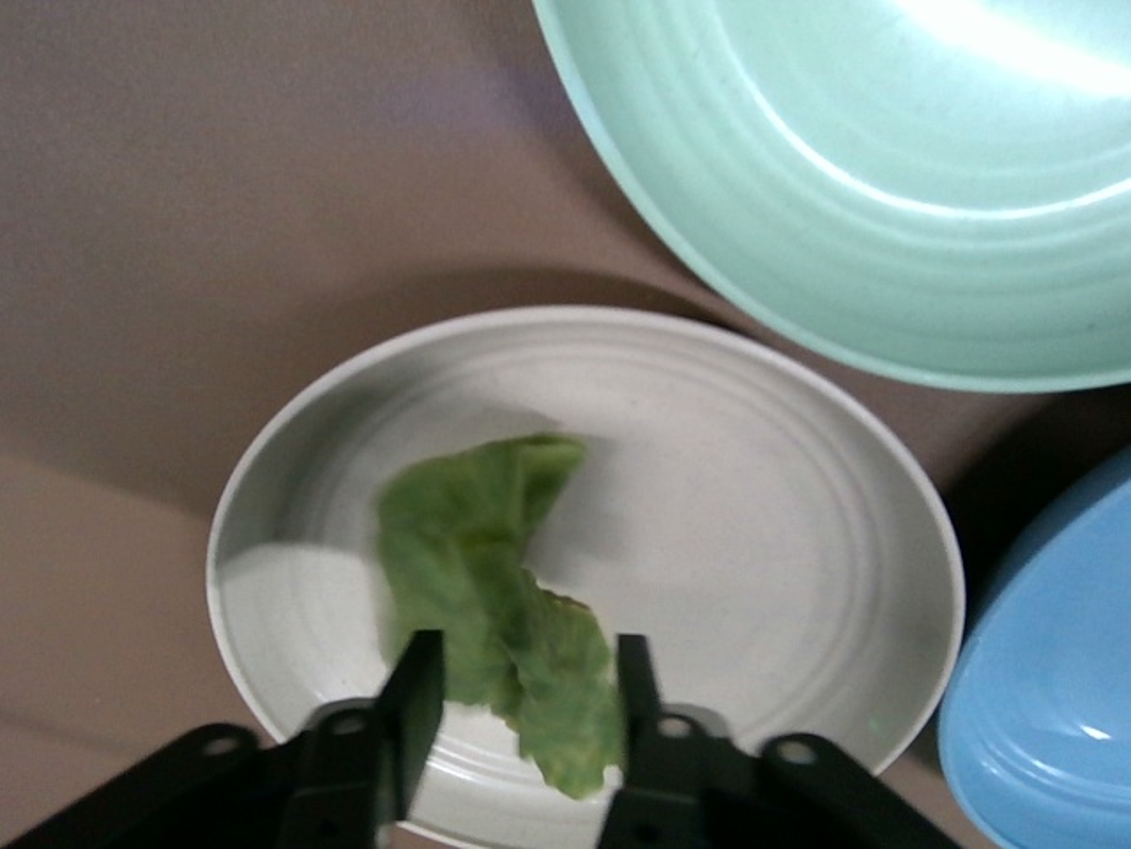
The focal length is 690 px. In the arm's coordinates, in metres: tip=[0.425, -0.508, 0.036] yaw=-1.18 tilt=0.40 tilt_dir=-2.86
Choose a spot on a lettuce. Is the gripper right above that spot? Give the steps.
Lettuce: at (502, 611)
Spot straight below the gripper: (531, 666)
Gap right in the image ≈ -0.007 m
Gap up in the image ≈ 0.014 m
Image right, in the arm's axes = (cos(yaw), sin(yaw)) = (cos(-1.18), sin(-1.18)) = (0.381, -0.925)
Image up, in the arm's axes = (-sin(yaw), cos(yaw)) = (0.925, 0.381)
Move = gap right × image right + gap up × image up = -0.007 × (0.381, -0.925) + 0.014 × (0.925, 0.381) = (0.010, 0.012) m
New position = tip + move = (0.425, -0.508) + (0.010, 0.012) = (0.435, -0.496) m
Distance to move = √(0.010² + 0.012²) = 0.016 m
Lined up (within 0.02 m)? 0.016 < 0.02, so yes
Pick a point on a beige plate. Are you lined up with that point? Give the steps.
Beige plate: at (778, 513)
Spot straight below the gripper: (531, 666)
Gap right in the image ≈ 0.063 m
Gap up in the image ≈ 0.029 m
Image right, in the arm's axes = (cos(yaw), sin(yaw)) = (cos(-1.18), sin(-1.18)) = (0.381, -0.925)
Image up, in the arm's axes = (-sin(yaw), cos(yaw)) = (0.925, 0.381)
Move = gap right × image right + gap up × image up = 0.063 × (0.381, -0.925) + 0.029 × (0.925, 0.381) = (0.051, -0.047) m
New position = tip + move = (0.425, -0.508) + (0.051, -0.047) = (0.476, -0.555) m
Distance to move = √(0.051² + (-0.047)²) = 0.069 m
Lined up (within 0.02 m)? 0.069 ≥ 0.02, so no
